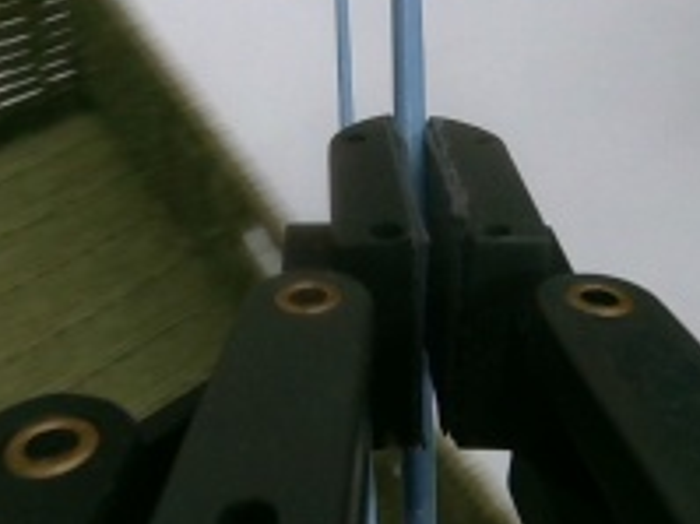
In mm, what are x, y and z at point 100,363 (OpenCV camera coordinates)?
(-104, 43, 320)

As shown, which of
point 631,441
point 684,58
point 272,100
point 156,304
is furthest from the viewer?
point 684,58

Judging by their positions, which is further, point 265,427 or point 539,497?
point 539,497

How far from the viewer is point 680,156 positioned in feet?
1.454

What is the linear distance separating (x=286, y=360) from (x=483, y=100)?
387mm

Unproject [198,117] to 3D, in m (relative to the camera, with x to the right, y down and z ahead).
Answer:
(-0.051, -0.049, 0.257)

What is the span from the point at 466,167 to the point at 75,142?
305 mm

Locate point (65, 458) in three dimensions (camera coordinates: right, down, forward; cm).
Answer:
(-2.4, 1.7, 6.5)

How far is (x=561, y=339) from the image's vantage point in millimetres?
74

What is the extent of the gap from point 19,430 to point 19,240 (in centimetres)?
29.8

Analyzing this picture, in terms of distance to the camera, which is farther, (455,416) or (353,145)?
(353,145)

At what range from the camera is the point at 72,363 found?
1.041 ft

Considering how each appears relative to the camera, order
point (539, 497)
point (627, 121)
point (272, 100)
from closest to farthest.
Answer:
point (539, 497), point (272, 100), point (627, 121)

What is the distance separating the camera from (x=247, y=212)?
0.261 meters

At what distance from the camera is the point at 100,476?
0.201 ft

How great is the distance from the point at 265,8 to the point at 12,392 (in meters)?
0.252

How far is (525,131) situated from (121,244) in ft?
0.750

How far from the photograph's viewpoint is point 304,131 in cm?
40.0

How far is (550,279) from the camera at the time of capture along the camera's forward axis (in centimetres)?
8.4

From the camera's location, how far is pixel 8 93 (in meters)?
0.354

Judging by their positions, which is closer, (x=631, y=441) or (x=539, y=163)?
(x=631, y=441)

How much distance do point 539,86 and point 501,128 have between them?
0.147 ft

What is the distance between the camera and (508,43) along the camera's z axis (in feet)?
1.511
